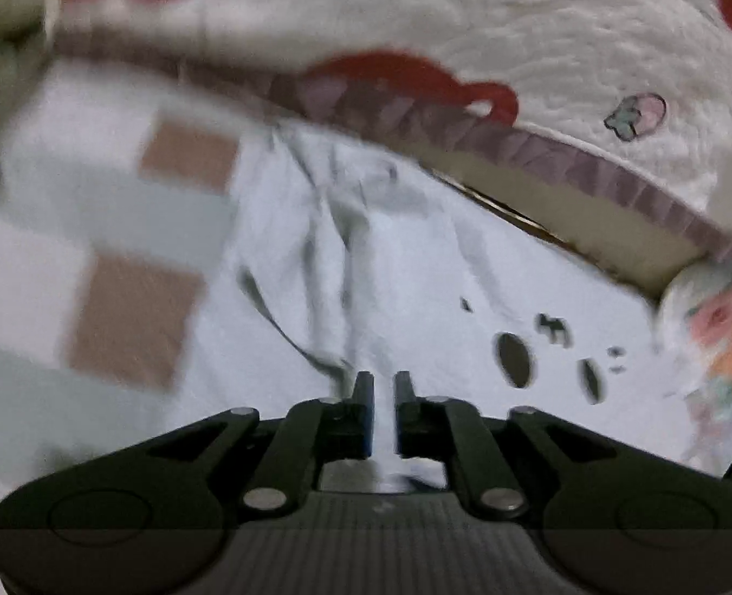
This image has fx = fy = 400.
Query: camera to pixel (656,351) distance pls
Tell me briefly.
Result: By my estimate, pixel (656,351) is 50.9 centimetres from the camera.
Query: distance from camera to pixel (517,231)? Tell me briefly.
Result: Measured from the camera, pixel (517,231) is 42.6 centimetres away.
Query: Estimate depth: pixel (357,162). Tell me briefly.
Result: Measured from the camera, pixel (357,162) is 34.1 centimetres away.
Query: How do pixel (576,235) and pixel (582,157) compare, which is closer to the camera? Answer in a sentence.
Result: Measured from the camera, the closer of pixel (576,235) and pixel (582,157) is pixel (582,157).
